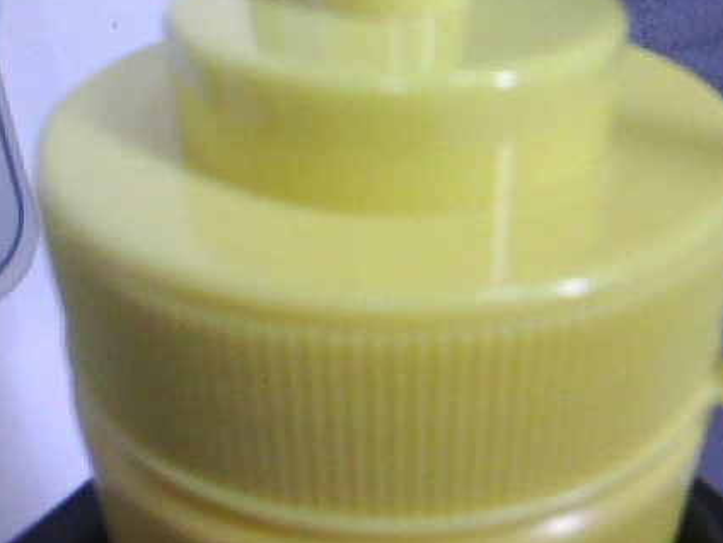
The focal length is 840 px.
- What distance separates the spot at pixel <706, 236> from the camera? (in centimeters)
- Its depth is about 6.4 cm.
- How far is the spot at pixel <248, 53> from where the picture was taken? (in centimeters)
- Its depth is about 6.1 cm.
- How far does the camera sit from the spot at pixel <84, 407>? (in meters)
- 0.072 m, roughly.
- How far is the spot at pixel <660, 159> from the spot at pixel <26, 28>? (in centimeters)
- About 23.0 cm.
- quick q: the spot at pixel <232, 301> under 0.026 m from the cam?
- no
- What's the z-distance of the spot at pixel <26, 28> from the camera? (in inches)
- The spot at pixel <26, 28> sits about 10.0 in away.
